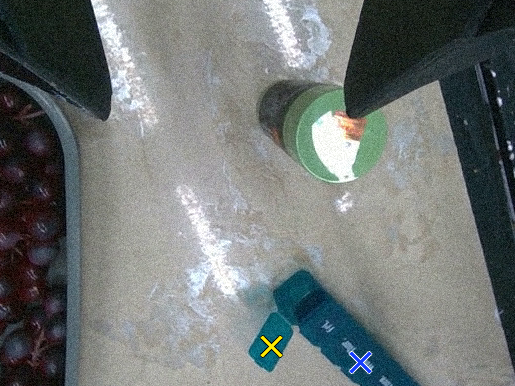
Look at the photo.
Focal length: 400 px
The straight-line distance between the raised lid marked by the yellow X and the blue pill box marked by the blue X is 88 mm.
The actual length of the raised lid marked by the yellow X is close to 40 mm.
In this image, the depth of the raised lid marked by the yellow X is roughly 314 mm.
